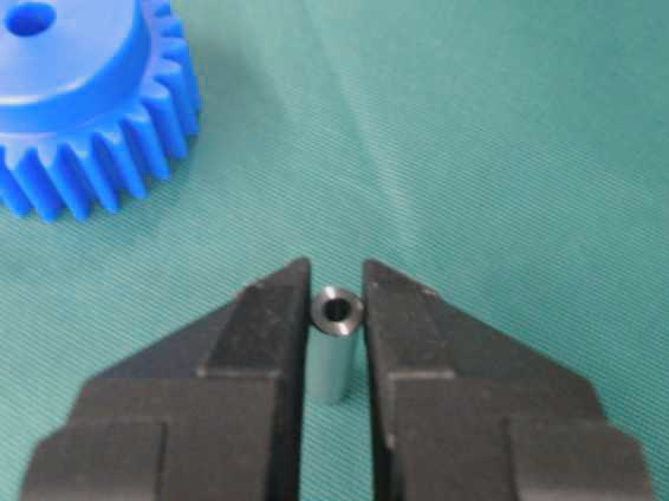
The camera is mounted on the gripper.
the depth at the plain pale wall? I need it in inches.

Not in view

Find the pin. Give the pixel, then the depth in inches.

(x=332, y=344), 5.9 in

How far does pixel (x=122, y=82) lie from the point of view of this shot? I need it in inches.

8.3

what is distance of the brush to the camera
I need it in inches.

Not found

